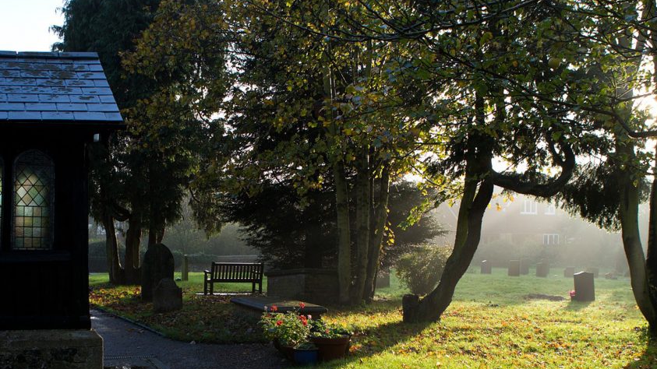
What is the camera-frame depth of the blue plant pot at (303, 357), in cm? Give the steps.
Edges: (292, 357), (317, 357)
Physical span across the line of sight ≈ 36.6 cm
Apparent span = 317 − 292 = 25 px
Focal length ≈ 650 px
Distance from the camera = focal length × physical span ÷ apparent span = 650 × 36.6 ÷ 25 = 951.6 cm
